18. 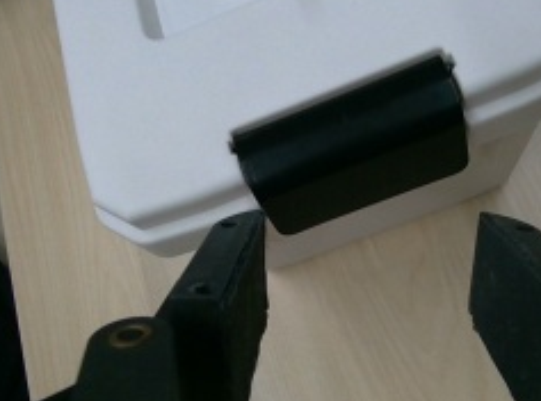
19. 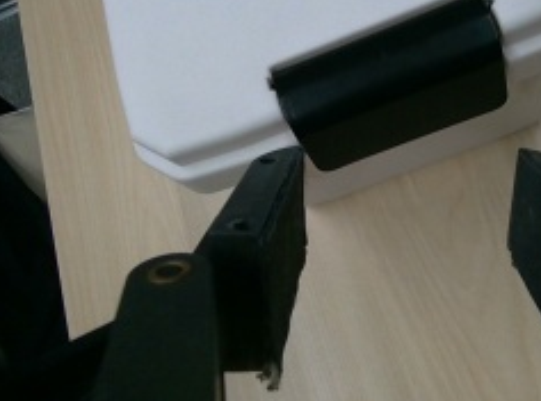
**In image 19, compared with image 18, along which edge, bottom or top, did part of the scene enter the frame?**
bottom

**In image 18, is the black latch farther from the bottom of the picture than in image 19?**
no

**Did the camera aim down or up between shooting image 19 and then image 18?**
up

